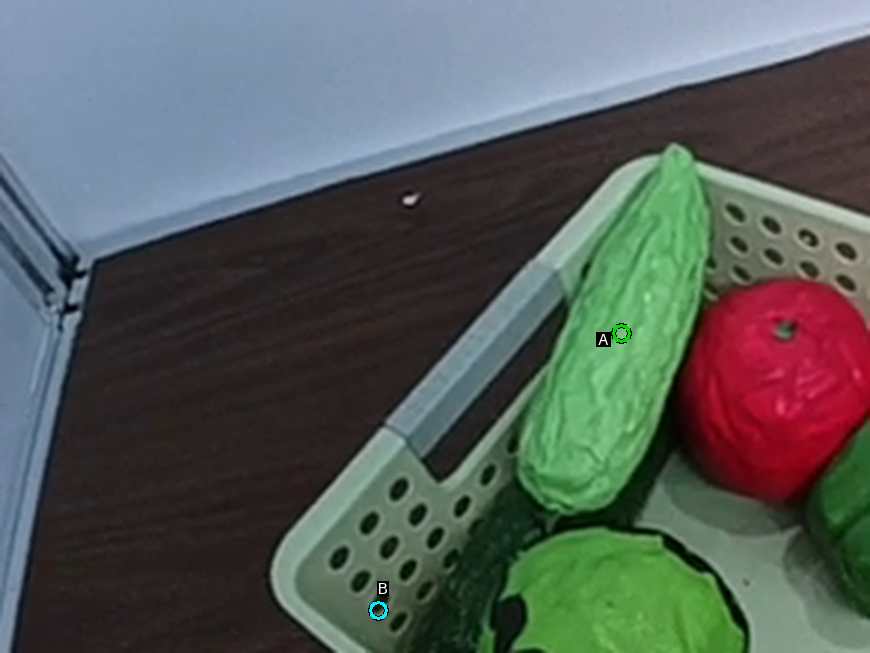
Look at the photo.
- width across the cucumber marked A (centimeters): 4.1
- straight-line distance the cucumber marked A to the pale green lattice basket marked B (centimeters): 12.2
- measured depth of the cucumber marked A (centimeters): 31.4
